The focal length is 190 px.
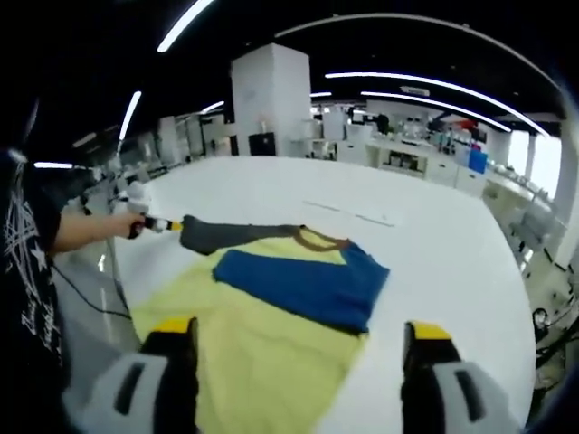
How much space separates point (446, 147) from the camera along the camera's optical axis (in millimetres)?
3447

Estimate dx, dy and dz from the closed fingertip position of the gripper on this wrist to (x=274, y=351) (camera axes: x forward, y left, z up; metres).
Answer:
(0.093, 0.042, -0.105)

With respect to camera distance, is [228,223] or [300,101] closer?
[228,223]

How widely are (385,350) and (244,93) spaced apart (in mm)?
3572

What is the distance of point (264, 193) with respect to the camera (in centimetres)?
69.4

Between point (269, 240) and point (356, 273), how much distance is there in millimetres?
207

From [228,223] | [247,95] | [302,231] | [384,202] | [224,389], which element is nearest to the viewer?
[224,389]

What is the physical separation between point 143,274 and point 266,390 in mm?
393

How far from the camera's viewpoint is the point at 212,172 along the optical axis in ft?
3.64

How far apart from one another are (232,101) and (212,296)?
11.869 feet

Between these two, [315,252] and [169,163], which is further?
[169,163]

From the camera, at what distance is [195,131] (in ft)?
14.70

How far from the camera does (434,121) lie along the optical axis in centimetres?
367.8

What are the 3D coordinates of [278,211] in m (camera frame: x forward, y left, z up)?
(0.568, 0.058, 0.064)

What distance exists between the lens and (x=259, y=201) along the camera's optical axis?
0.64 meters

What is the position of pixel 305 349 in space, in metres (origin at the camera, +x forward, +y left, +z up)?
(0.222, -0.010, -0.157)

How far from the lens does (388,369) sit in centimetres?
18.0

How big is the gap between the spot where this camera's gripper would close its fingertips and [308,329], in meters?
0.15

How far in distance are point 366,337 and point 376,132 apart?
458.2 centimetres

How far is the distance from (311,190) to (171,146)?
5444 mm

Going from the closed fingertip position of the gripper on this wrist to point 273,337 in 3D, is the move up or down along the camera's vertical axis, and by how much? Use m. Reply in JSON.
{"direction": "down", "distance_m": 0.094}

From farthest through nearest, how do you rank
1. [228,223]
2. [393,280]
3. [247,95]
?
[247,95] → [228,223] → [393,280]

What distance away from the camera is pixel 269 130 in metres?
2.65

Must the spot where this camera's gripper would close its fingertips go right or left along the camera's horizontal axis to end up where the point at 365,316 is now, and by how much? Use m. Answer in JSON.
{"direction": "right", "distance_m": 0.088}

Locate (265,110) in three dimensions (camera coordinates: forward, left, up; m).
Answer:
(2.510, 0.500, 1.899)

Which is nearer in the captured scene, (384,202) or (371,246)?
(371,246)

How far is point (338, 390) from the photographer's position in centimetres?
16.8
